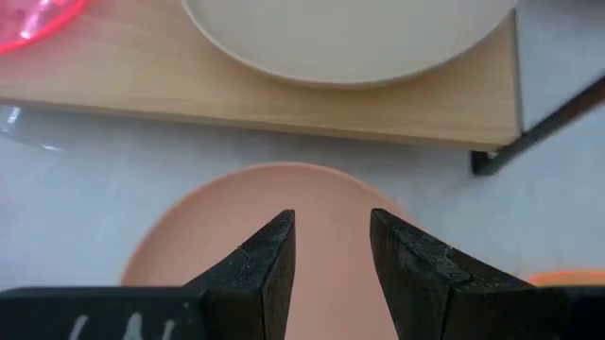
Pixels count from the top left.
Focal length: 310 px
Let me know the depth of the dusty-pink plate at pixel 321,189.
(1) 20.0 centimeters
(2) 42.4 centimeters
(1) 20.0 centimeters
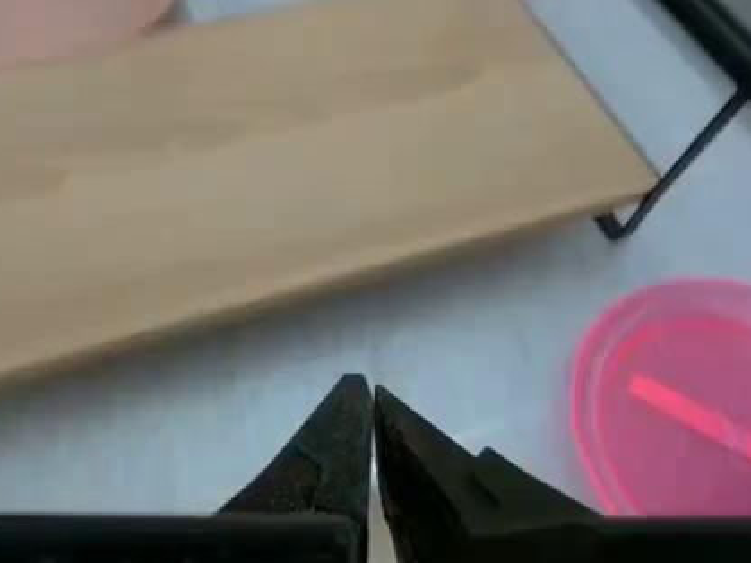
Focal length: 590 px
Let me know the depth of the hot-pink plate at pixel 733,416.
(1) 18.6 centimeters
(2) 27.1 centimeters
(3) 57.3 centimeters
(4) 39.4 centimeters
(2) 27.1 centimeters
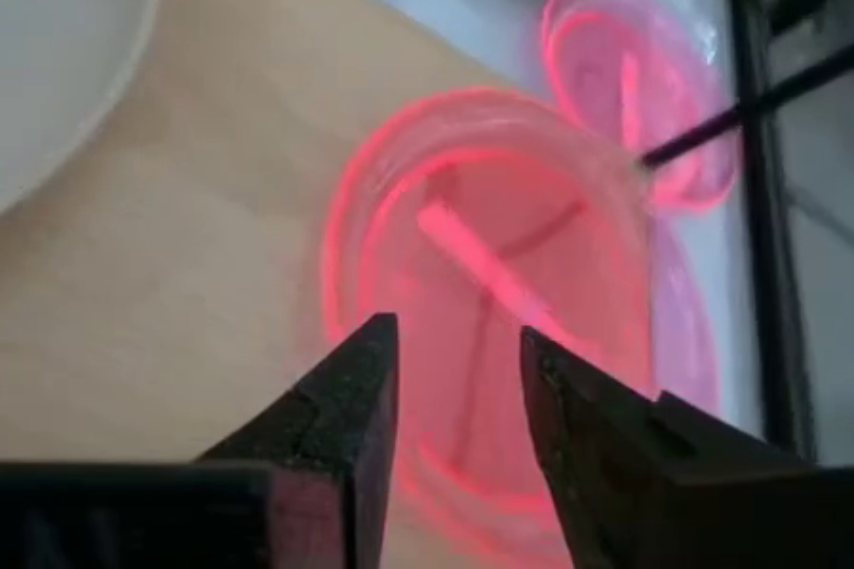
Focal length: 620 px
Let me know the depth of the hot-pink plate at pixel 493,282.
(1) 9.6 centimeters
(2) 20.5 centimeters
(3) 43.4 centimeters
(2) 20.5 centimeters
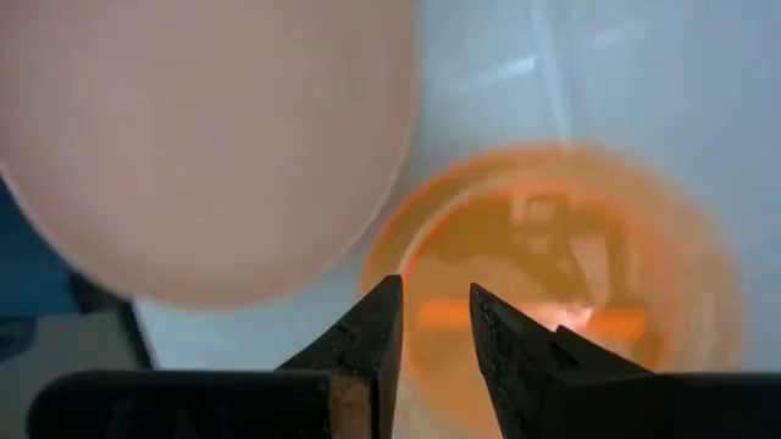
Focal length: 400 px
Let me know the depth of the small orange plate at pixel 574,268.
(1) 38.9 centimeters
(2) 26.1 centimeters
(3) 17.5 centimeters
(3) 17.5 centimeters
